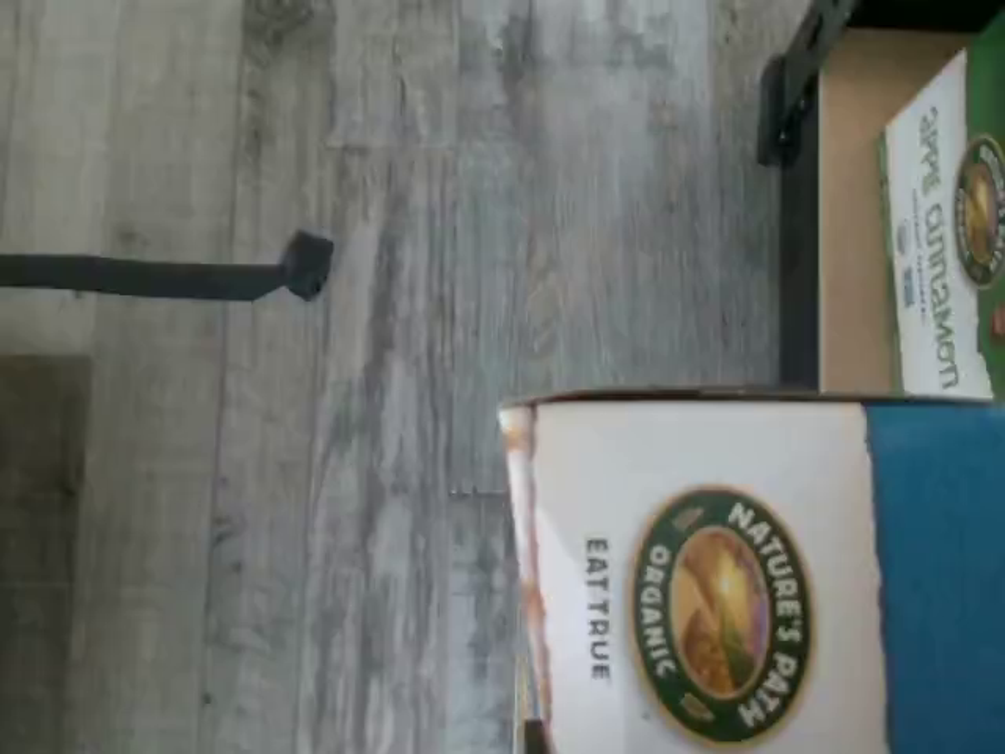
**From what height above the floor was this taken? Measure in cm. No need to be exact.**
The lens's height over the floor is 47 centimetres.

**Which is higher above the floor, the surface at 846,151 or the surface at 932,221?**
Of the surface at 846,151 and the surface at 932,221, the surface at 932,221 is higher.

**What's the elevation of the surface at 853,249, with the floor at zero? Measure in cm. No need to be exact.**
The surface at 853,249 is 8 centimetres above the floor.

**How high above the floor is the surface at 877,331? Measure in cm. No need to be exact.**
Measured up from the floor, the surface at 877,331 is at 8 centimetres.

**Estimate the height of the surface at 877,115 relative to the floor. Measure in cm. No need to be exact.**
The surface at 877,115 is 8 centimetres above the floor.

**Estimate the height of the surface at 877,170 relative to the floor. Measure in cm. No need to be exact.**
Measured up from the floor, the surface at 877,170 is at 8 centimetres.

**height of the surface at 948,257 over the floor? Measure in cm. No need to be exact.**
The surface at 948,257 is 14 centimetres above the floor.

